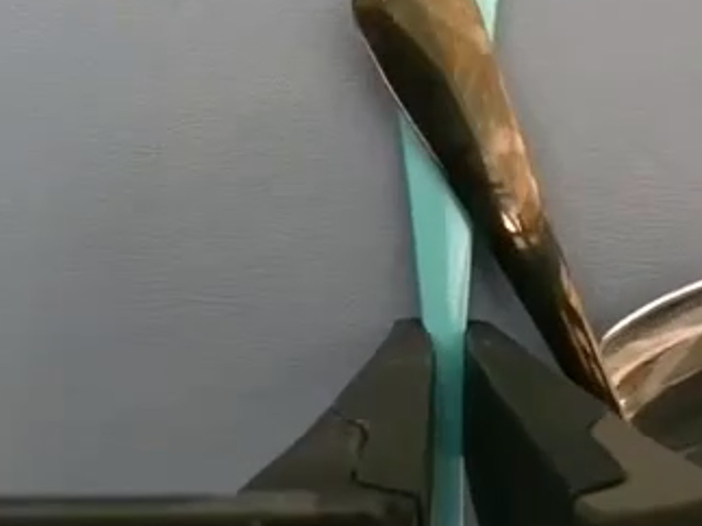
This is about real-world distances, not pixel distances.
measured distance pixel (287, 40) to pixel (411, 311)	1.8 in
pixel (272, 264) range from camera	4.3 in
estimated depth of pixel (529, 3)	4.1 in
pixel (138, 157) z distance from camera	4.2 in
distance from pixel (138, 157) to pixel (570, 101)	2.6 in
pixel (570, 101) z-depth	4.2 in
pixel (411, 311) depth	4.3 in
